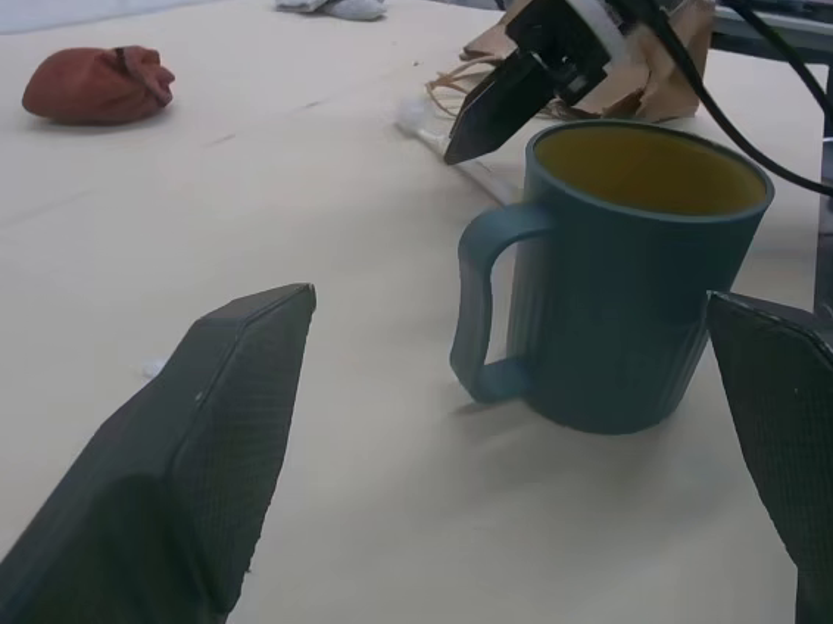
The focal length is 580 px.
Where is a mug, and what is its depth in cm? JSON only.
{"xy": [626, 273], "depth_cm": 17.3}
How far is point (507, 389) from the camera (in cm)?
21.0
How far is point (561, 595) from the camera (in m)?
0.16
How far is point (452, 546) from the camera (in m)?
0.17
